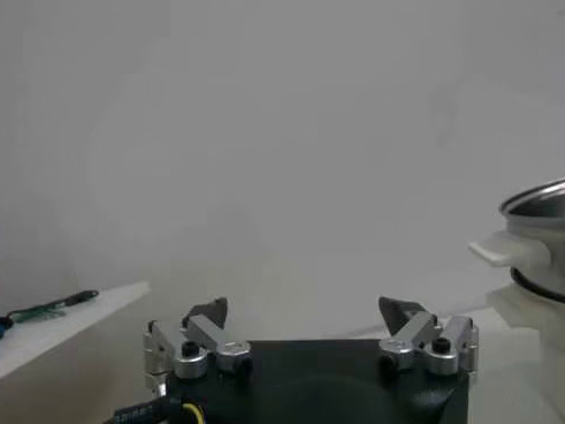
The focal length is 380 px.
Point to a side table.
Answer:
(28,328)

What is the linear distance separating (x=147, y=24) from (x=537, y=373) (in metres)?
0.864

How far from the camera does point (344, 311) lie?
0.752 metres

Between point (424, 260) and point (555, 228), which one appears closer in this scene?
point (555, 228)

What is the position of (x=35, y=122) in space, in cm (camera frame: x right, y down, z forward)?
(-52.4, -18.8, 79.5)

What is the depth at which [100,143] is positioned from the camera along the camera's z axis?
78.0cm

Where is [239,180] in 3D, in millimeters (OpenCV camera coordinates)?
(-84, -62, 748)

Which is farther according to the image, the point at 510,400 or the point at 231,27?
the point at 231,27

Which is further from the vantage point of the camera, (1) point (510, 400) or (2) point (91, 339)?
(2) point (91, 339)

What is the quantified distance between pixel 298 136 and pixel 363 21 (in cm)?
23.4

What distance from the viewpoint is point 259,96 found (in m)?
0.724

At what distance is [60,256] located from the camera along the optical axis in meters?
0.823

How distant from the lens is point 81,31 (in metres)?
0.759

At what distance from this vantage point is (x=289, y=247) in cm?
75.0

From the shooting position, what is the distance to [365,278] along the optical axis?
2.419ft

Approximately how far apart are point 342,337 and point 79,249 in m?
0.586

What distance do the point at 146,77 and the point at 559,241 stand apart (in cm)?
72.7

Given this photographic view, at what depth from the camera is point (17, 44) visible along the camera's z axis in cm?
78.1
